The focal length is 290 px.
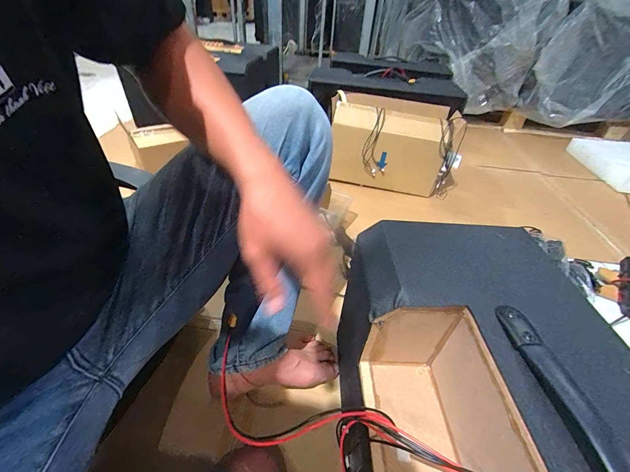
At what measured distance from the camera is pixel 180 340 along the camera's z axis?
57.0cm

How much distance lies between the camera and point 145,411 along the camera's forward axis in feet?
1.62

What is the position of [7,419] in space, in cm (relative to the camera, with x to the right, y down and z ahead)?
(-27.8, 16.6, 26.5)

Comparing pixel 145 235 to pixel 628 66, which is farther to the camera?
pixel 628 66

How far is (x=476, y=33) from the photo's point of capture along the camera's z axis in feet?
4.88

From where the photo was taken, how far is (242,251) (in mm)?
279

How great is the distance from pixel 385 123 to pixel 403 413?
3.005ft

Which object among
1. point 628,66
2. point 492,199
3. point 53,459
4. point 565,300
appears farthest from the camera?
point 628,66

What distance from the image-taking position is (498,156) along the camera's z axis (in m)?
1.44

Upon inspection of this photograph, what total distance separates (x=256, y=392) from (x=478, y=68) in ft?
6.21

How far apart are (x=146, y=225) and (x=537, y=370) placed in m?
0.46

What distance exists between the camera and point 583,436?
216mm

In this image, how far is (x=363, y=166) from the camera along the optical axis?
42.36 inches

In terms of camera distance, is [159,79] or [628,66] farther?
[628,66]

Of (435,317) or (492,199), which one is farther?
(492,199)

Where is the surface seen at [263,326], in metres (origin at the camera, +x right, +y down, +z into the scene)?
(-0.083, 0.144, 0.469)

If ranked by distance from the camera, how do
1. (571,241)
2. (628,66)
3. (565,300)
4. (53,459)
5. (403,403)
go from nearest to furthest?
(53,459) → (565,300) → (403,403) → (571,241) → (628,66)

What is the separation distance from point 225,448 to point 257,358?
0.531 ft

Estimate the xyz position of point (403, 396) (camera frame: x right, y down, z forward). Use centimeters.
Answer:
(11.3, 20.4, 37.4)

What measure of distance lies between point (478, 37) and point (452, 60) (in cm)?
14.1

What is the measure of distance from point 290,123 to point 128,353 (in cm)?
35.7

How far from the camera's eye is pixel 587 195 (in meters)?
1.24

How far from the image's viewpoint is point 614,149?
4.580ft
